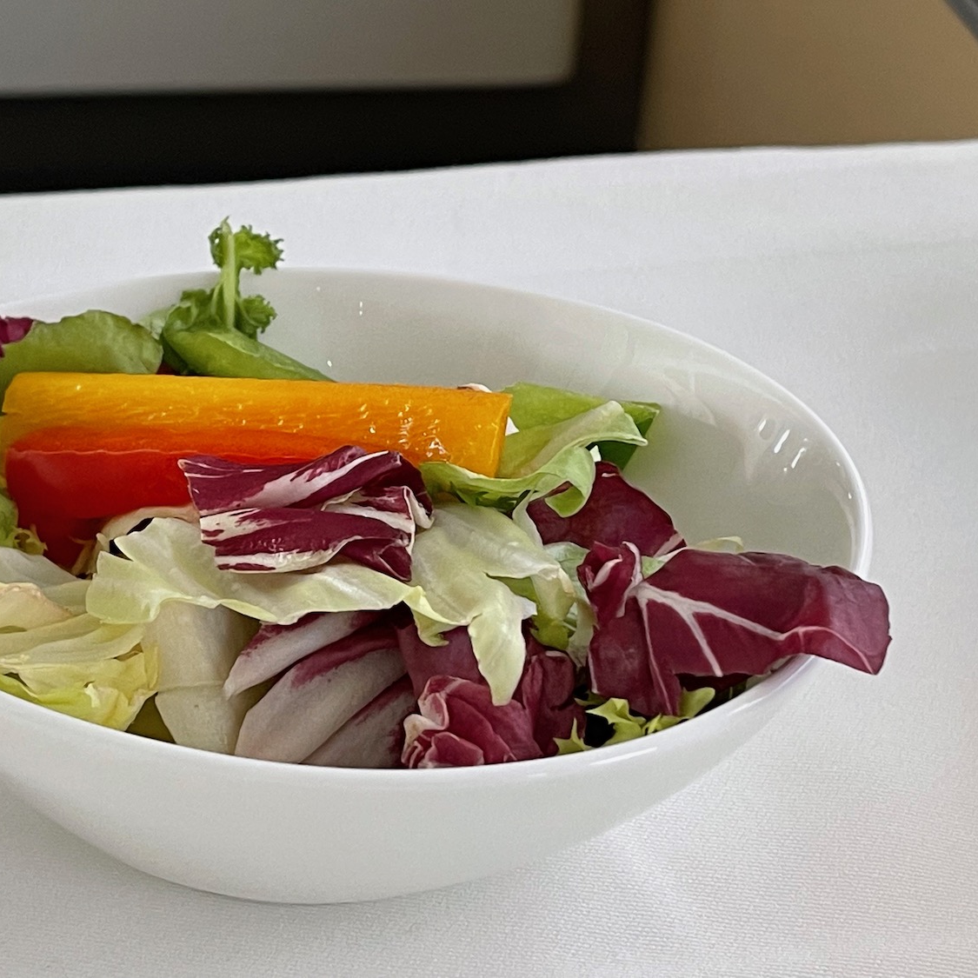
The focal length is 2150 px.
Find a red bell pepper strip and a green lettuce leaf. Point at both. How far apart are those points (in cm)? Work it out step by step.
Red bell pepper strip: at (124, 474), depth ≈ 30.6 cm
Green lettuce leaf: at (349, 586), depth ≈ 27.0 cm
Gap across the image ≈ 3.5 cm
Depth gap = 30.6 - 27.0 = 3.6 cm
Straight-line distance = sqrt(gap across the image^2 + depth gap^2) = sqrt(3.5^2 + 3.6^2) = 5.0 cm
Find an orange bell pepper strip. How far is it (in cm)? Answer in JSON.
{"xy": [273, 412], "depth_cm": 31.6}
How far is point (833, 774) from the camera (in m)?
0.30
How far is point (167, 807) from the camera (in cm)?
24.3
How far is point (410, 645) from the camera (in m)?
0.27
